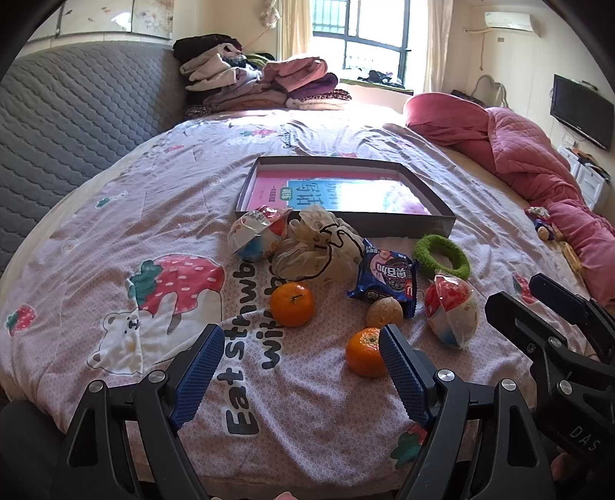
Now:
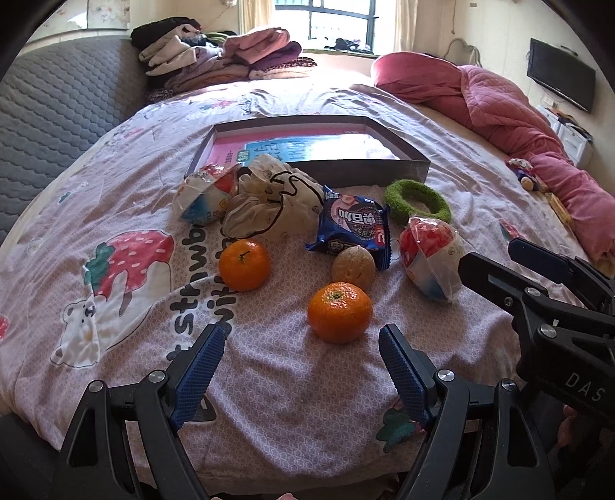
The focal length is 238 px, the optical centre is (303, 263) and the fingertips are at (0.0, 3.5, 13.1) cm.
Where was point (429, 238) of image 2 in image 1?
[450, 295]
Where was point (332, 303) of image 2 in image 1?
[368, 345]
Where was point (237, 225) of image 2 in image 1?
[287, 267]
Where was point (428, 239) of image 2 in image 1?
[449, 296]
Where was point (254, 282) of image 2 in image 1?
[300, 320]
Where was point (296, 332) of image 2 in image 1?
[334, 366]
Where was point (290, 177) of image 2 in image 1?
[338, 231]
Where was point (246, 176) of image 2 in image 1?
[296, 221]
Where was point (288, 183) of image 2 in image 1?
[336, 235]
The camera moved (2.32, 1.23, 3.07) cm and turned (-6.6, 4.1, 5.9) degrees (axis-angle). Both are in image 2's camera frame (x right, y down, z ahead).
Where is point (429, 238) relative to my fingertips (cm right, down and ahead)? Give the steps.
Match in image 1: (450, 295)
Lens distortion: too large to triangulate
Estimated depth ≈ 15.1 cm
Right of the camera ≈ 8.9 cm
Down from the camera ≈ -1.8 cm
Offset = (right, down, depth) − fingertips = (8.9, -1.8, 15.1) − (0.0, 3.5, 13.1) = (8.9, -5.3, 2.0) cm
Would closing now pinch that exact spot? no
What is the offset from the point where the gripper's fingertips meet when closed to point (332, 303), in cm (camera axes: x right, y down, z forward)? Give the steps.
Match in image 1: (368, 345)
Lens distortion: too large to triangulate
Estimated depth ≈ 13.9 cm
Right of the camera = (x − centre x) × depth / focal length = (332 − 303) × 13.9 / 238 = 1.7 cm
Down from the camera = (y − centre y) × depth / focal length = (303 − 263) × 13.9 / 238 = 2.3 cm
Offset = (right, down, depth) − fingertips = (1.7, 2.3, 13.9) − (0.0, 3.5, 13.1) = (1.7, -1.2, 0.8) cm
Would closing now pinch that exact spot? maybe
